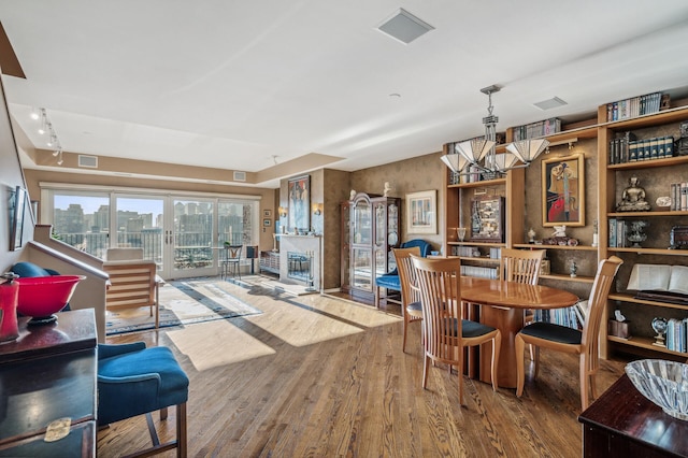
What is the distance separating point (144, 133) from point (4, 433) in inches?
227

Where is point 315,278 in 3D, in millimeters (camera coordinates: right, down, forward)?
(-608, 1067, 7145)

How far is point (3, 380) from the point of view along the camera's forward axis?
3.42 ft

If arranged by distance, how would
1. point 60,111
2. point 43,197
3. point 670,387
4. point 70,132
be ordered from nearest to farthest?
1. point 670,387
2. point 60,111
3. point 70,132
4. point 43,197

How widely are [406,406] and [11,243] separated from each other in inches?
130

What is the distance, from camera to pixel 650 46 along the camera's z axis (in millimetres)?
2453

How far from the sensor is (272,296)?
6570mm

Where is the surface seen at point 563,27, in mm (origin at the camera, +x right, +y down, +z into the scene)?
(1473, -1351, 2242)

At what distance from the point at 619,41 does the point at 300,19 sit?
7.46 feet

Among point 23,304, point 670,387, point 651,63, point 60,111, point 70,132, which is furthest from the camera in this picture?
point 70,132

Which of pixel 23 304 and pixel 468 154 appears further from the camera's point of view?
pixel 468 154

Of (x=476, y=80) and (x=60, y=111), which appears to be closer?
(x=476, y=80)

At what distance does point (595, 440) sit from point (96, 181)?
9744 millimetres

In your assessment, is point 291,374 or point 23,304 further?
point 291,374

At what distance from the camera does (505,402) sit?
262cm

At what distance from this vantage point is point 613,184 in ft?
11.8

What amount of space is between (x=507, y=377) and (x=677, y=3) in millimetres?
2842

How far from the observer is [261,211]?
10258mm

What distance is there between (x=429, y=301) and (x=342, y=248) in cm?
428

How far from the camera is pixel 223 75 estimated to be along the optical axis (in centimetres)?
300

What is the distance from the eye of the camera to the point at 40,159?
6789mm

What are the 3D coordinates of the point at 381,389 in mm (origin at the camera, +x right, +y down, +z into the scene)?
(313, 1355, 2820)

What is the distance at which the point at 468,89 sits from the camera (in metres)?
3.26
